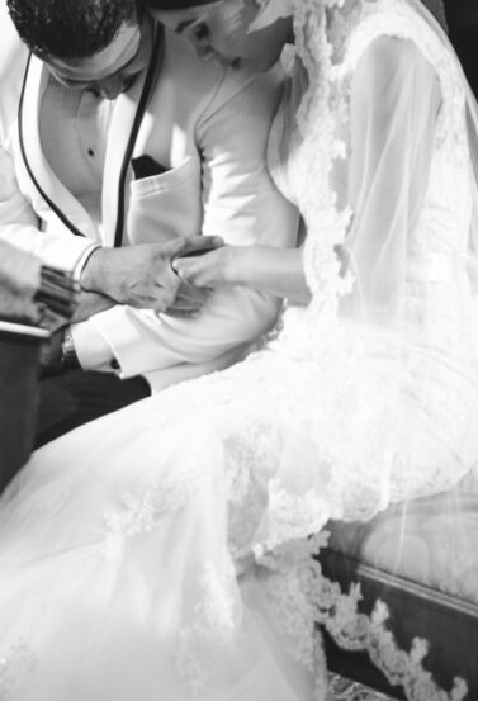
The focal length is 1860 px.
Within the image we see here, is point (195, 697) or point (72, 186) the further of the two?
point (72, 186)

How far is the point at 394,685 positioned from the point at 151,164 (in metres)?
0.90

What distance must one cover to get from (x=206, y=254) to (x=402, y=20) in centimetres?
44

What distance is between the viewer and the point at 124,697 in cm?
235

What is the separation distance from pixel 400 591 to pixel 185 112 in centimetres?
83

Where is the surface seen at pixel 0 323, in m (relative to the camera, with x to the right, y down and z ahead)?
(-0.24, -0.03, 1.89)

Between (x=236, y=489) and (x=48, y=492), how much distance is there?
0.25m

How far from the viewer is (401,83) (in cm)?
260

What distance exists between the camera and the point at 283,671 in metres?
2.44

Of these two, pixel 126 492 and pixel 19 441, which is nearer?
pixel 19 441

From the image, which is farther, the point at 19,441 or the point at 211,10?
the point at 211,10

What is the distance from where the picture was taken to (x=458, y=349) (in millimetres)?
2697

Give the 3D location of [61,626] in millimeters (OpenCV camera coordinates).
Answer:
(-228, 356, 2380)

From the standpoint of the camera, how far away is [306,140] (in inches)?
106

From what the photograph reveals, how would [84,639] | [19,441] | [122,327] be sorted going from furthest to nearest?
[122,327]
[84,639]
[19,441]

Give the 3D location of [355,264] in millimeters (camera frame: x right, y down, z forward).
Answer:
(165, -122, 2641)

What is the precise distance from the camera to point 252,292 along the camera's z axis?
9.36 feet

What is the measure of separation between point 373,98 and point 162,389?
583mm

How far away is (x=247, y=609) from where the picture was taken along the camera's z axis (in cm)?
247

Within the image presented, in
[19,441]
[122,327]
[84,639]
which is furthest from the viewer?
[122,327]

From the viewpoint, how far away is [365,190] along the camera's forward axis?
263 centimetres

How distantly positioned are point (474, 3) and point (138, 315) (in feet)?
24.2

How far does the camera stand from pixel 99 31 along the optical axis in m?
2.57
